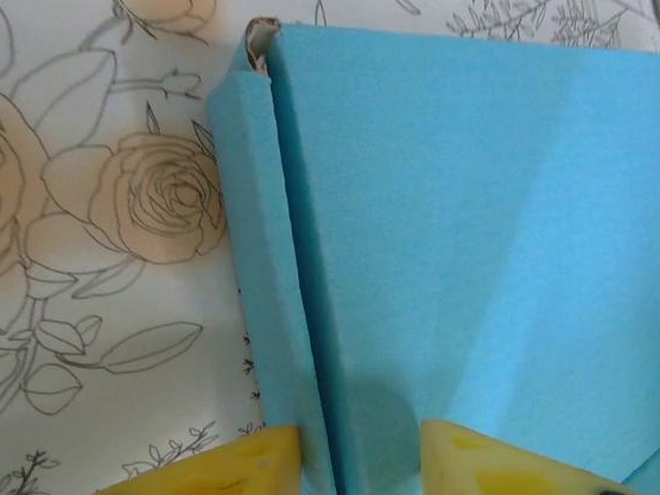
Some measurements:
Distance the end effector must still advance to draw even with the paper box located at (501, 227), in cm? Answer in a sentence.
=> The along-axis distance from the fingertips to the paper box located at (501, 227) works out to 3.4 centimeters.
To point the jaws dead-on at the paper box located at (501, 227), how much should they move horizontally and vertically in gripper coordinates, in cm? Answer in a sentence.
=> The alignment correction needed for the paper box located at (501, 227) in the tool frame is 3.4 centimeters right and 3.4 centimeters up.
